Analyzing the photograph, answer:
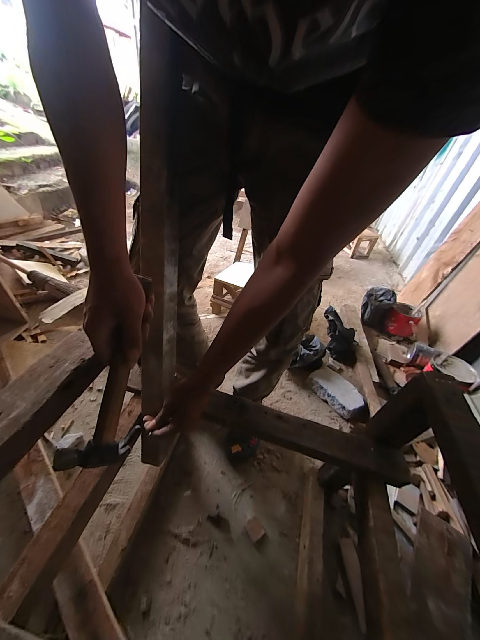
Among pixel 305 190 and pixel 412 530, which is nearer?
pixel 305 190

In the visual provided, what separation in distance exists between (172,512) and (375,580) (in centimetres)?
50.0

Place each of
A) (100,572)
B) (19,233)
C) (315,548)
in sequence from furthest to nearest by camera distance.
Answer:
(19,233), (315,548), (100,572)

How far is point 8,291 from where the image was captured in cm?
94.6

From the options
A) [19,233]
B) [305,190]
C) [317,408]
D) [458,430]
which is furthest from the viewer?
[19,233]

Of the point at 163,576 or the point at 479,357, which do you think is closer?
the point at 163,576

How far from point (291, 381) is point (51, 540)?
82.7 centimetres

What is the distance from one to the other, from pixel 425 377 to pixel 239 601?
641 mm

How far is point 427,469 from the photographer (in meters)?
0.743

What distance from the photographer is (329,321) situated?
106.2 cm

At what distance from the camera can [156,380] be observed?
0.435 meters

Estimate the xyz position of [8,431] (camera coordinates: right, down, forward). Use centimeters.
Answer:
(-23.0, 11.0, 23.0)

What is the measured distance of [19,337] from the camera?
97.3 centimetres

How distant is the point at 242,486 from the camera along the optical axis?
689mm

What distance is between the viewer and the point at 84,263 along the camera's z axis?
148.8 centimetres

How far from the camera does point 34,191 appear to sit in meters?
1.960

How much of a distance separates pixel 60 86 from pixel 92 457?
42.5cm

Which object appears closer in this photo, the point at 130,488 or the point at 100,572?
the point at 100,572

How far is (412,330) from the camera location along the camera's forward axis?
1231 mm

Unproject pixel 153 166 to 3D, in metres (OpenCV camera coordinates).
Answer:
(-0.131, -0.234, 0.352)

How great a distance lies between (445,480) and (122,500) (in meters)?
0.974

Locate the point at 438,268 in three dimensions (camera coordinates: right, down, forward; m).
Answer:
(1.089, -0.280, 1.266)

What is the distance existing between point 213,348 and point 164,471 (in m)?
0.563
